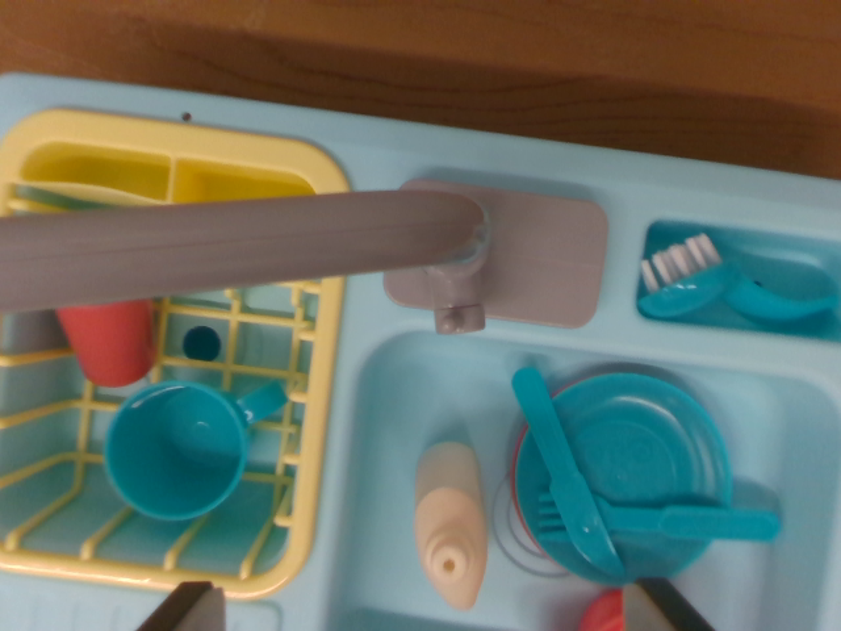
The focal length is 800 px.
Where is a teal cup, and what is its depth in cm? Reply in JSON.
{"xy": [176, 443], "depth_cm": 38.3}
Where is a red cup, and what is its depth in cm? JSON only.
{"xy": [112, 335], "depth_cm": 34.2}
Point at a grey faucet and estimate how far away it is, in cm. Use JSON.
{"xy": [88, 257], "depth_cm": 14.4}
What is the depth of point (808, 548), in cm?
35.2
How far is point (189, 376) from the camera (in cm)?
38.7
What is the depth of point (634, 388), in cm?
37.9
